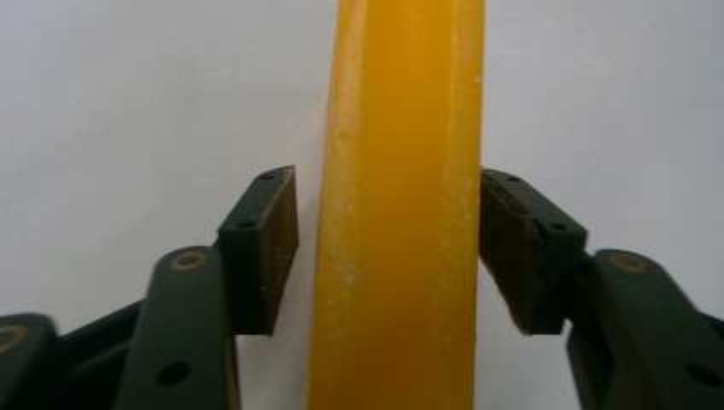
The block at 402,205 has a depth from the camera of 2.7 inches.
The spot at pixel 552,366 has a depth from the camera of 5.3 inches.
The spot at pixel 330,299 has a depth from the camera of 2.4 inches.
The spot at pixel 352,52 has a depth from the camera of 2.8 inches.
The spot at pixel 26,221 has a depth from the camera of 4.8 inches.
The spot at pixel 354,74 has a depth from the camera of 2.7 inches.
